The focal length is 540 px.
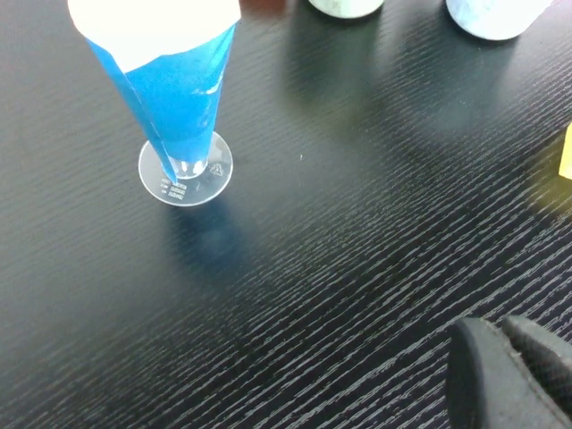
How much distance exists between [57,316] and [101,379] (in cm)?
3.9

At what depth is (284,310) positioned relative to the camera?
280 mm

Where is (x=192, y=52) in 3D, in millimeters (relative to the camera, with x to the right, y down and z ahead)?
(-33, -58, 190)

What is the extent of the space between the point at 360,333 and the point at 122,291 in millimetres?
123

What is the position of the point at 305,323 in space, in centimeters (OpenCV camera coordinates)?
(0.9, 5.3, 27.8)

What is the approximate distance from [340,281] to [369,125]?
103 millimetres

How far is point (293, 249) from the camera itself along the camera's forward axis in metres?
0.29

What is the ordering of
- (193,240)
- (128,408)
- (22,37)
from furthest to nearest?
(22,37), (193,240), (128,408)

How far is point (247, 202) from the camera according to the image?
0.30 meters

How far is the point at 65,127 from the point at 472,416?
28.5 cm

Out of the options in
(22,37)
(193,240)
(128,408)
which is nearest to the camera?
(128,408)

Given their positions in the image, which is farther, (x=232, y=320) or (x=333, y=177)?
(x=333, y=177)

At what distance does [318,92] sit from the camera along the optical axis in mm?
341

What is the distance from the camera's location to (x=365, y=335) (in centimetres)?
27.8

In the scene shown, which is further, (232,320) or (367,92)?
(367,92)

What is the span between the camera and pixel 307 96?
33.9 cm

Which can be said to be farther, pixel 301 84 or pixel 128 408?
pixel 301 84

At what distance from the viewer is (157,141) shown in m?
0.26

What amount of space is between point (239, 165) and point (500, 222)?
15.3cm

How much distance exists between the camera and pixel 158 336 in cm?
26.9

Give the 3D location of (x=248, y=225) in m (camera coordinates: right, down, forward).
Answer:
(-0.022, 0.003, 0.299)

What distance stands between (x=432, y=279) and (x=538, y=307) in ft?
0.19

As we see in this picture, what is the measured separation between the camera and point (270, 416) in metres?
0.26
